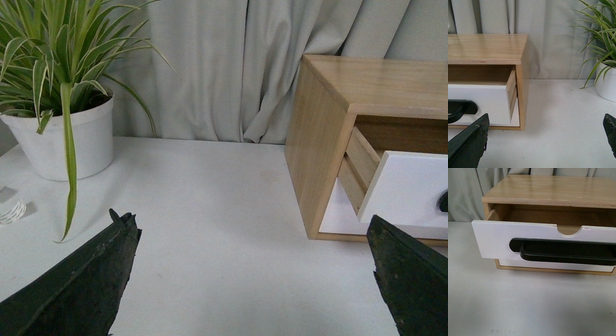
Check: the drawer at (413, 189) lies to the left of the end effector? no
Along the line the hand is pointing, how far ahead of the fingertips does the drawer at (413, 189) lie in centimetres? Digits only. 12.7
